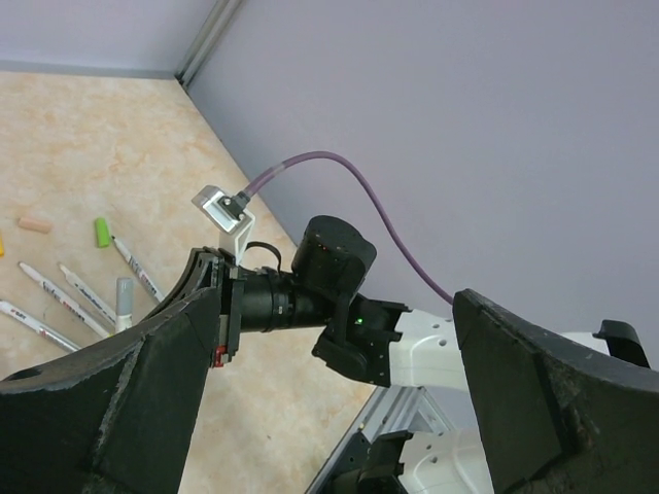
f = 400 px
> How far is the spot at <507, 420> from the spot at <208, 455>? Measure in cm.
I get 46.0cm.
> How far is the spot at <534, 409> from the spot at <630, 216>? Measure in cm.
I get 59.9cm.
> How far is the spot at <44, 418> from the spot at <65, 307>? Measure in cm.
I get 46.4cm.
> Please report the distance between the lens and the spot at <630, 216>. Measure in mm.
The spot at <630, 216> sits about 554mm away.
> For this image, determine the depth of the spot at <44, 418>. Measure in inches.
Somewhere near 2.4in.
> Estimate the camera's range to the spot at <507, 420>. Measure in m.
0.102m or so.
